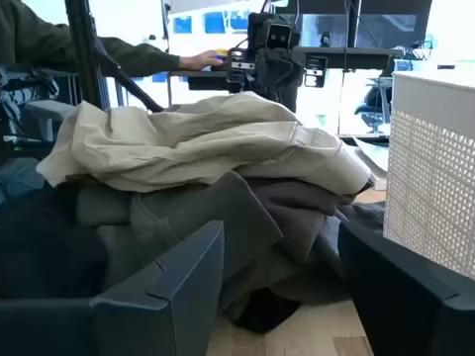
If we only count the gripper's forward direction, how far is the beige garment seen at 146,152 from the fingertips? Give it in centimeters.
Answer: 22
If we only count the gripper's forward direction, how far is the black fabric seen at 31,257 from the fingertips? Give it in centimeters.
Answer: 12
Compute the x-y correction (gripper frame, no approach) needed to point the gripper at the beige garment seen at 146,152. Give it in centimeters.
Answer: 12 left / 3 down
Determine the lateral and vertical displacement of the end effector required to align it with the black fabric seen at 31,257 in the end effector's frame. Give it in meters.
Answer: 0.19 left / 0.09 down
